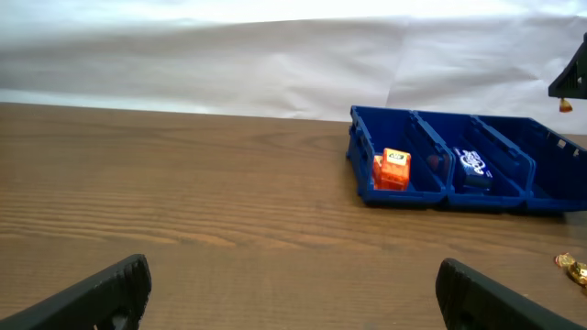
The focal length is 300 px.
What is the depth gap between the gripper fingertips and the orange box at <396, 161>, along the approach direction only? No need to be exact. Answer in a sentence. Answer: In the gripper's forward direction, the gap from the tips to the orange box at <396, 161> measures 30 centimetres.
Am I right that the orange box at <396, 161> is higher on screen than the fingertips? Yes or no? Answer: Yes.
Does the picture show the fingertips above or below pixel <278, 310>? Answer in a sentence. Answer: In the picture, the fingertips are above pixel <278, 310>.
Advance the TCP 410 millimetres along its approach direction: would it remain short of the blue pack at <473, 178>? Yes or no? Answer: No
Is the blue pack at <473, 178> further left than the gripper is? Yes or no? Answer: No
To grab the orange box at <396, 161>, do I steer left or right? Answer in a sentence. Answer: For alignment with the orange box at <396, 161>, the direction of travel is right.
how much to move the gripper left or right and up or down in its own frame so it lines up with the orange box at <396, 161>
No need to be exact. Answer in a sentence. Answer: The alignment correction needed for the orange box at <396, 161> in the end effector's frame is 13 centimetres right and 10 centimetres down.
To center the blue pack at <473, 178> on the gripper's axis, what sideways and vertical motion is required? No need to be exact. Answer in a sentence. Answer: In the gripper frame, pointing the fingers straight at the blue pack at <473, 178> calls for a shift of 23 centimetres right and 11 centimetres down.
